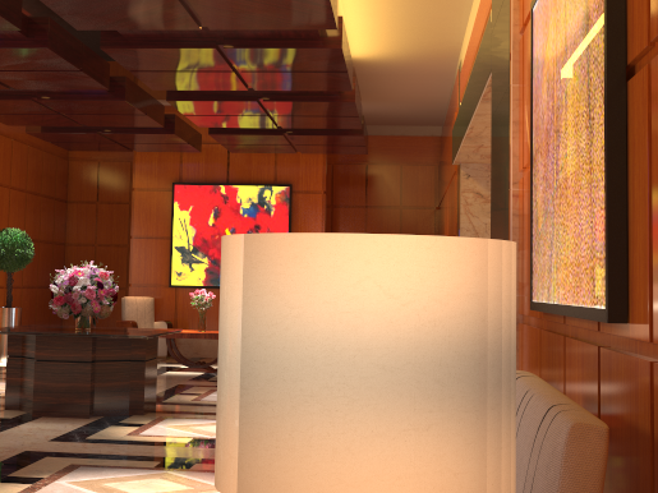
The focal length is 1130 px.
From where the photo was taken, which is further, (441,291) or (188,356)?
(188,356)

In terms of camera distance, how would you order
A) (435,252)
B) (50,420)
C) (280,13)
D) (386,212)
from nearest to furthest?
(435,252)
(280,13)
(50,420)
(386,212)

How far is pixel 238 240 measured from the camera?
122 centimetres

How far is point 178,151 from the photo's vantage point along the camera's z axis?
17.8 meters

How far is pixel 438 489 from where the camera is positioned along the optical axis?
1145 mm

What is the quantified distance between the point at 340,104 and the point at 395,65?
2550 mm

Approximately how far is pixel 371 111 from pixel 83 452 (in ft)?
39.4

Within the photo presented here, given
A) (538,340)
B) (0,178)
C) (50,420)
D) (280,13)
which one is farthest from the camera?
(0,178)

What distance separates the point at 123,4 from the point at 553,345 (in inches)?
187

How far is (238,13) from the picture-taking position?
28.1ft

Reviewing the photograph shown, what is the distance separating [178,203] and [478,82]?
33.5ft

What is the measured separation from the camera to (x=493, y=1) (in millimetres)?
7687

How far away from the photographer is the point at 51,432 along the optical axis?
904cm

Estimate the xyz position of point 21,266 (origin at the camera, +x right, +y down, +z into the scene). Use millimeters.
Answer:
(-4503, 293, 16390)

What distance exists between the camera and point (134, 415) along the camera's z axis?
10.3 m

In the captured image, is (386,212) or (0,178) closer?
(0,178)

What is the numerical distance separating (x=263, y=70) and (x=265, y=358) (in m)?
9.90

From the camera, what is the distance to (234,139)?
16214 millimetres

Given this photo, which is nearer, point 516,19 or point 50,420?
point 516,19

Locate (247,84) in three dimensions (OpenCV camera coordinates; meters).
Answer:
(-0.86, -1.71, 11.85)

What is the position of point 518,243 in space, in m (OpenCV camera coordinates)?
(1.06, -0.02, 6.48)

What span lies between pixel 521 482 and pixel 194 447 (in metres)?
5.78

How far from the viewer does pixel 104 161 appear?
21.1m
